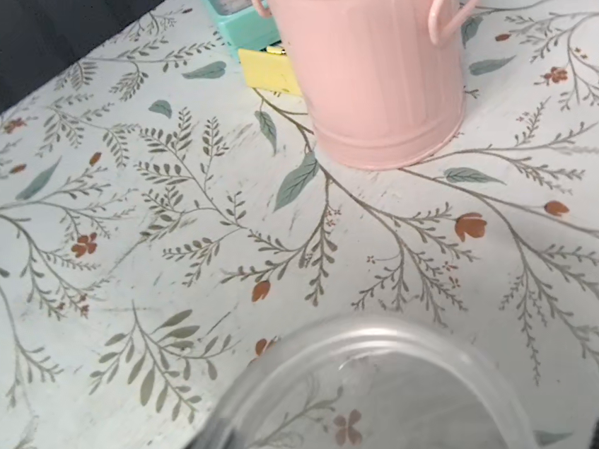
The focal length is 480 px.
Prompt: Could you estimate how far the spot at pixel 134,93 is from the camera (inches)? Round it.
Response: 14 in.

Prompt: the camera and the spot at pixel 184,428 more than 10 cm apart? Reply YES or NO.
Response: YES.

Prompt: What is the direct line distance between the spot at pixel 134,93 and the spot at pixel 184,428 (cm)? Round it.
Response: 23 cm.

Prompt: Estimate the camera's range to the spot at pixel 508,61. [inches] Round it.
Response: 11 in.

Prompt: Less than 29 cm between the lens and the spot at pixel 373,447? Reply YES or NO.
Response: YES.

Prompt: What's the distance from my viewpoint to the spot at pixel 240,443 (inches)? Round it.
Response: 8 in.

